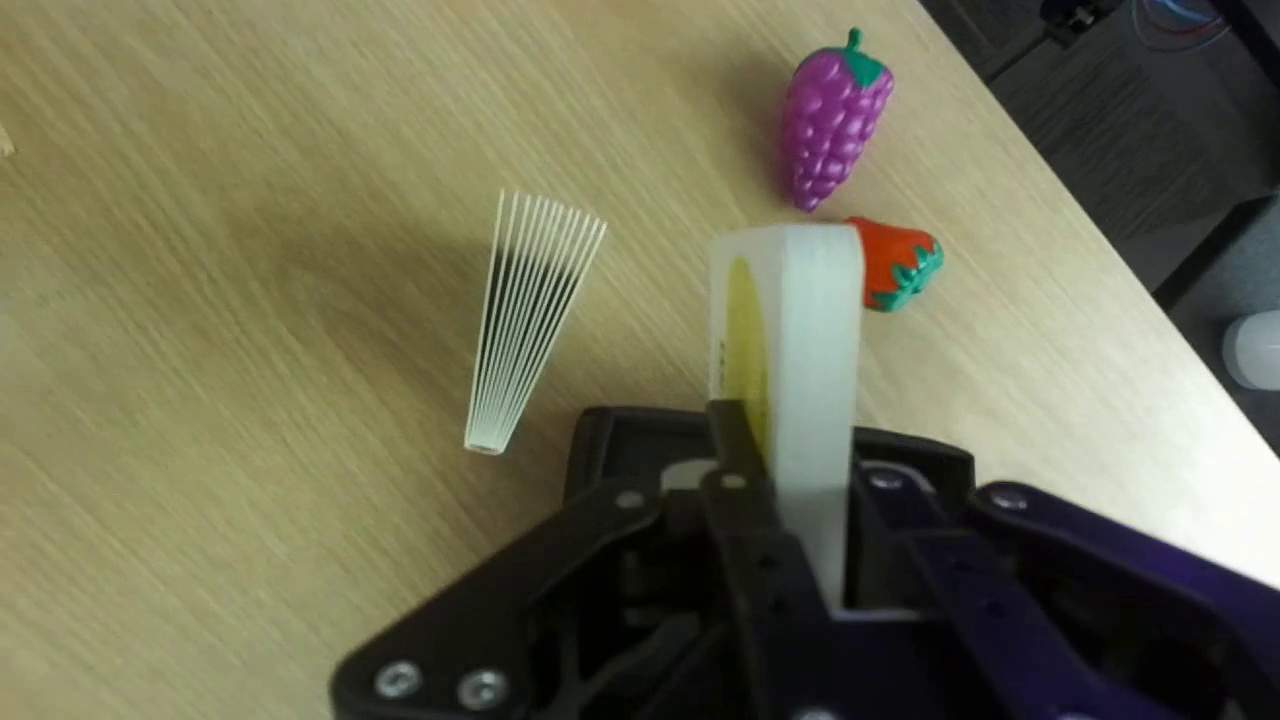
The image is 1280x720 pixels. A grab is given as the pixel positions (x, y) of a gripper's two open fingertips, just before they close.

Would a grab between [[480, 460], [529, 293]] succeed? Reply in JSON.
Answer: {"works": false, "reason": "finger_hits_object"}

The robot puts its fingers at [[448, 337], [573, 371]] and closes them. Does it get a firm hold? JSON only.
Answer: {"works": true}

